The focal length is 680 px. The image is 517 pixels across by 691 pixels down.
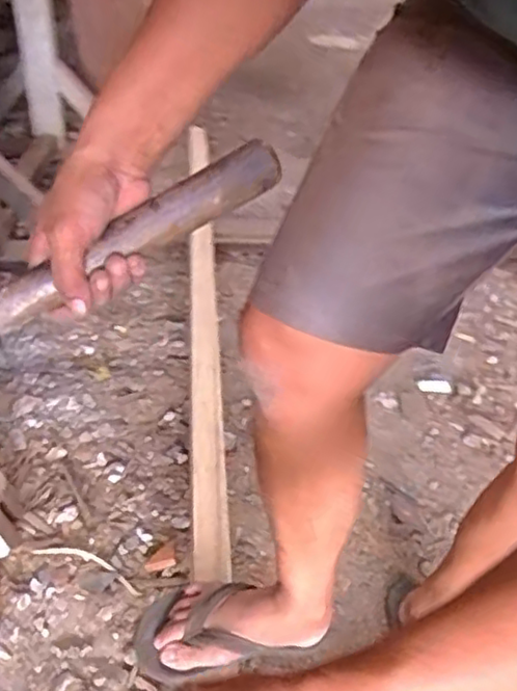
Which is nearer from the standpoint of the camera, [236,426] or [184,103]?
[184,103]

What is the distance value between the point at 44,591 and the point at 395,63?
32.90 inches

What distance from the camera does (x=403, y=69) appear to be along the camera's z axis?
1.843ft

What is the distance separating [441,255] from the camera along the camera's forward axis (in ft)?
1.832

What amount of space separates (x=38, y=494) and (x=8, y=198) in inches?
36.12

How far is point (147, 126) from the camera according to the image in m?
0.526

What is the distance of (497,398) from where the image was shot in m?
1.432

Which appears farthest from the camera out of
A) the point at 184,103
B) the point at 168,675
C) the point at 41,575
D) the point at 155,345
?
the point at 155,345

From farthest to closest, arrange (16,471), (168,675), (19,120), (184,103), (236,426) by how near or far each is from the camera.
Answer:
(19,120)
(236,426)
(16,471)
(168,675)
(184,103)

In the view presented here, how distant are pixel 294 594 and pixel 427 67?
54.2 cm

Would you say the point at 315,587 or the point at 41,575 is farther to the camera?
the point at 41,575

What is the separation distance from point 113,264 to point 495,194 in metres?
0.296

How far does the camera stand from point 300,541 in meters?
0.708

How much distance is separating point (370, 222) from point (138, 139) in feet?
0.612

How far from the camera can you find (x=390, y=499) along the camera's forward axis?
1.194 meters

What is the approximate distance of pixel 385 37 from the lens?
58.4 centimetres

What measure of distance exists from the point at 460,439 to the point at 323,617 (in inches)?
25.99

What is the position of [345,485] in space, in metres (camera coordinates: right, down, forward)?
(0.085, 0.140, 0.666)

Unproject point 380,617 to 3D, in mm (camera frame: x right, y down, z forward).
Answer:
(189, 421, 1016)

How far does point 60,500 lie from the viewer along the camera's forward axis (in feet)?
3.659

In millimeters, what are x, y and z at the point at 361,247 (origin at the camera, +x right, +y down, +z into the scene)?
(78, -73, 546)

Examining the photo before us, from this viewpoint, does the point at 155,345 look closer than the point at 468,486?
No

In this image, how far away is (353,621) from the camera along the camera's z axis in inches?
40.10
